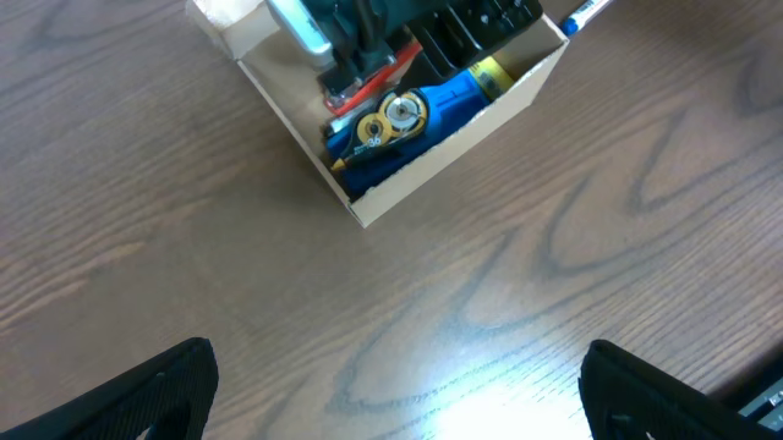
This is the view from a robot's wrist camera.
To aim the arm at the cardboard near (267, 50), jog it nine centimetres left and six centimetres up.
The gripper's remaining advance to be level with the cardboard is twenty-five centimetres.
